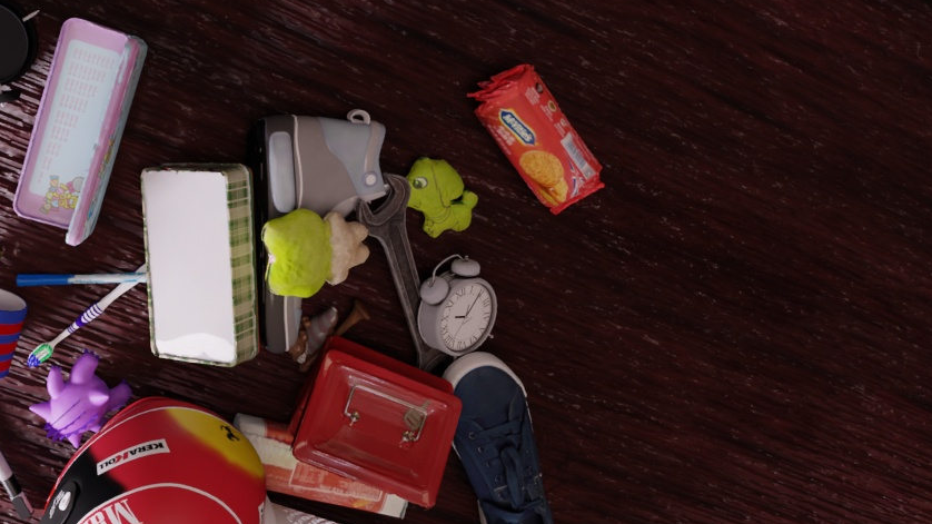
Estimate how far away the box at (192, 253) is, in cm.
104.9
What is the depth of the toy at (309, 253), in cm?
101.9
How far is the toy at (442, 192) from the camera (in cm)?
111.9
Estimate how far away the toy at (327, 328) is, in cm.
112.8
